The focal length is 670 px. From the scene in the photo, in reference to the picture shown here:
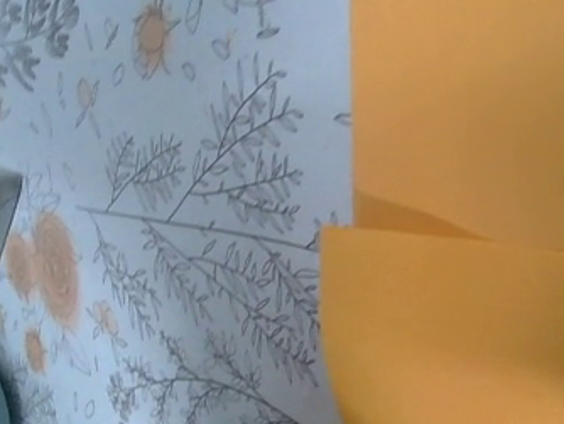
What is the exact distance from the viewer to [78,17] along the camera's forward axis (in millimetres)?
230

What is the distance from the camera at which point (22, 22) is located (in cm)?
26.7

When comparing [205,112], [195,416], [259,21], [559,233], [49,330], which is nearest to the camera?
[559,233]

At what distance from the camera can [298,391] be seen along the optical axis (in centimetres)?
16.2

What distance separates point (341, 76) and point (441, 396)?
0.220 feet

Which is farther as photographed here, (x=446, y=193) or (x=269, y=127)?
(x=269, y=127)

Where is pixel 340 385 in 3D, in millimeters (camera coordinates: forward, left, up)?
(148, -13, -39)

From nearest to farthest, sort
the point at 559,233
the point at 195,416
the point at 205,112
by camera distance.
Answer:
the point at 559,233 → the point at 205,112 → the point at 195,416

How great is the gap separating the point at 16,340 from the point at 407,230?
0.255 metres

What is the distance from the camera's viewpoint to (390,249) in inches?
5.18

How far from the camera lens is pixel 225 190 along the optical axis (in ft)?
0.579

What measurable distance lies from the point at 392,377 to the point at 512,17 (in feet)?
0.239

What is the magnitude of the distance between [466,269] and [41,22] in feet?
0.640

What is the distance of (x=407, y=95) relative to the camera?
0.410 ft

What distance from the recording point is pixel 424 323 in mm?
126

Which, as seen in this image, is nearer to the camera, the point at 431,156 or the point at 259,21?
the point at 431,156

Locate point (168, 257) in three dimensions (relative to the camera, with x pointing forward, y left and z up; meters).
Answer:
(0.205, 0.033, -0.014)

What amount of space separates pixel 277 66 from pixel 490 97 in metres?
0.058

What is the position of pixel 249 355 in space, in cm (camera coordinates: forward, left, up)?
(17.7, 0.9, -3.8)

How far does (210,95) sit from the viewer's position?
0.580ft

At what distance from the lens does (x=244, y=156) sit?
0.169m
